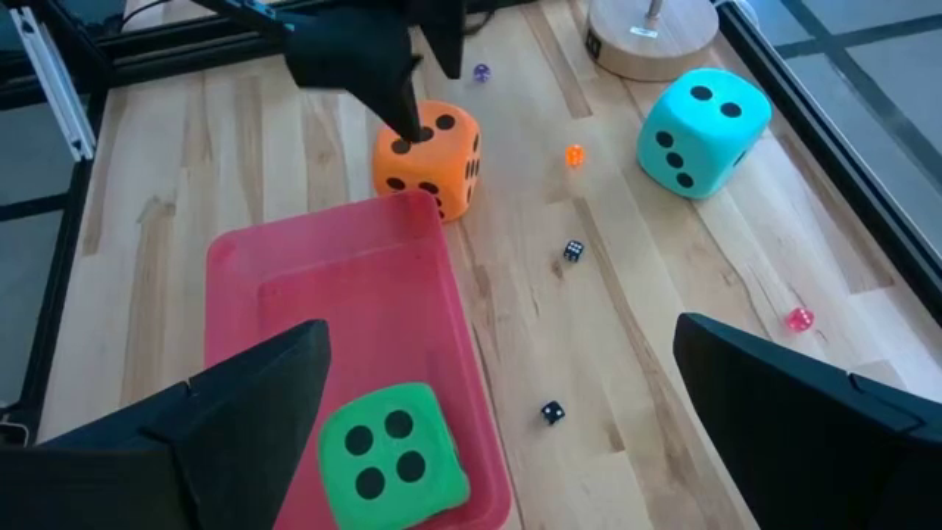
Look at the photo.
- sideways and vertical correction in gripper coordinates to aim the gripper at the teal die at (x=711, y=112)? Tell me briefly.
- It's 19.0 cm to the right and 3.4 cm up.
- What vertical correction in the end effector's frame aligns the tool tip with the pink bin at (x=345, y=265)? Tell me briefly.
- Go 10.0 cm down.
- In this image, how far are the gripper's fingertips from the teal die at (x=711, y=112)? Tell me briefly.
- I'd put it at 37.2 cm.
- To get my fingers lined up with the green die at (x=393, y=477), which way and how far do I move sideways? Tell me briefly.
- Close to 5.4 cm to the left.
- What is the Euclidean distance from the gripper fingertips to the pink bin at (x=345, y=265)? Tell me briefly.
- Distance is 35.2 cm.
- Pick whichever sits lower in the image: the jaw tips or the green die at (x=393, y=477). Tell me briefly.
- The green die at (x=393, y=477) is lower in the image.
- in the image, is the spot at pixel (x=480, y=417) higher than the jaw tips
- No.
